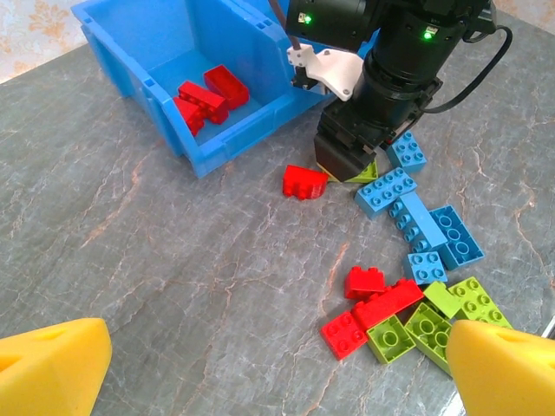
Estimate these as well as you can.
### Right or left? Which way must the light blue brick at pixel x=378, y=194 be moved for it to appear horizontally centred in the photo? Return JSON.
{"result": "left"}

### Hey, quick question: would the red lego at pixel x=343, y=335 be narrow enough for the gripper if the fingers open to 20 mm? Return JSON.
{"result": false}

### Determine whether the red lego at pixel x=343, y=335 is down or up from the light blue brick at pixel x=378, y=194 in the image. Return JSON.
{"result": "down"}

### Is the light blue brick at pixel x=378, y=194 narrow enough for gripper fingers that max out at 50 mm? Return JSON.
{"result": true}

